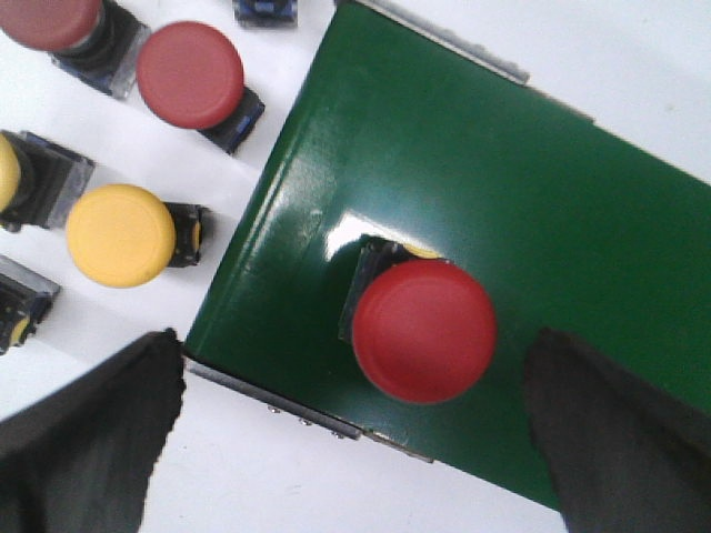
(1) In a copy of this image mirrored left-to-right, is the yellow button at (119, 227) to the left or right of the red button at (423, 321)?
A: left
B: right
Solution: B
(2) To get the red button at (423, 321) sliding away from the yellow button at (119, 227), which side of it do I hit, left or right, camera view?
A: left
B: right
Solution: A
